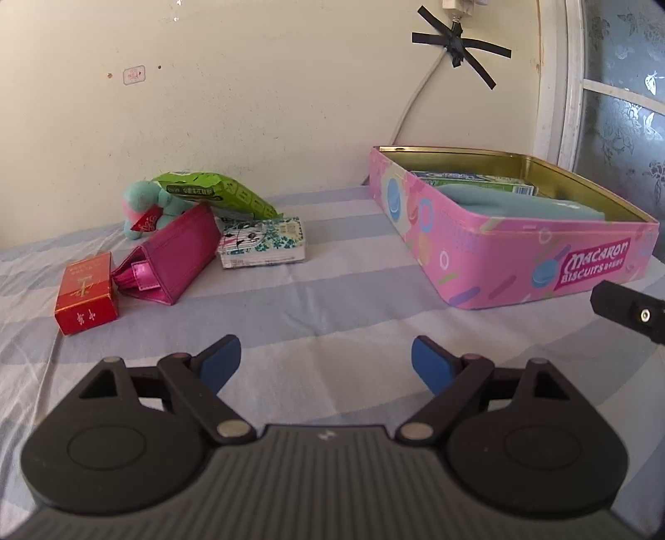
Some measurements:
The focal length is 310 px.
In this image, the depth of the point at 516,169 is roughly forty-five centimetres.
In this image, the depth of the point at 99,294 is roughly twenty centimetres.
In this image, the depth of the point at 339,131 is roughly forty-three centimetres.
